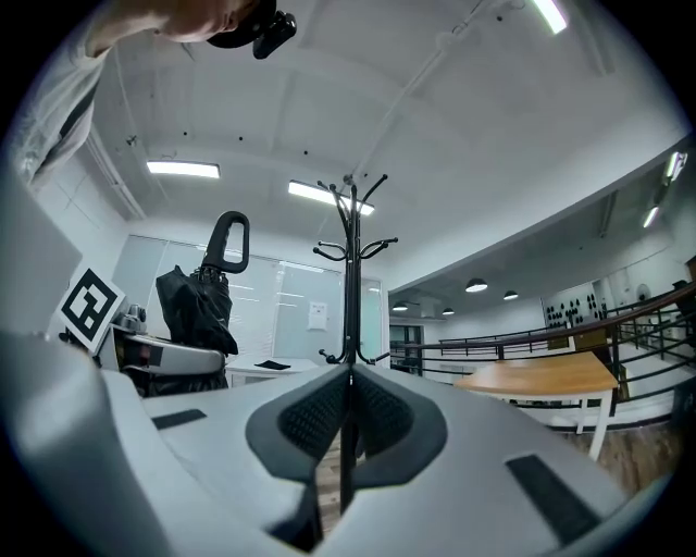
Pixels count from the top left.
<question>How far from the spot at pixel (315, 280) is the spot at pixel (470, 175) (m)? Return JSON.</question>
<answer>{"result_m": 3.40}</answer>
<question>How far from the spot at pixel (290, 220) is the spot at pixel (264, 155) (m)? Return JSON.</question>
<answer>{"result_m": 1.44}</answer>
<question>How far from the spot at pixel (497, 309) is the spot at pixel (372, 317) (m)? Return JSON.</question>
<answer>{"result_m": 6.01}</answer>
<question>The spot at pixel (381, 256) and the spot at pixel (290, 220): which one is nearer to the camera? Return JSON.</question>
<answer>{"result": "spot at pixel (290, 220)"}</answer>
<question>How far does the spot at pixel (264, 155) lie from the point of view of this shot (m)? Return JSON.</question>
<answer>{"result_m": 2.23}</answer>
